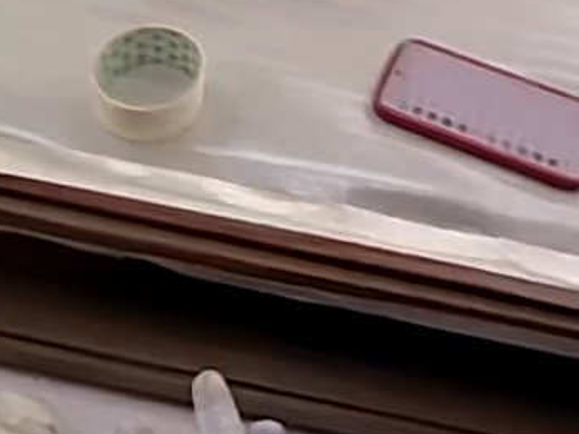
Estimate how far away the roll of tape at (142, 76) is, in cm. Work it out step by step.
Edge pixels: (149, 25), (149, 142)
Real size ≈ 8.8 cm
Size in pixels = 142 − 25 = 117 px
Focal length ≈ 940 px
Depth = focal length × real size / size in pixels = 940 × 8.8 / 117 = 70.7 cm
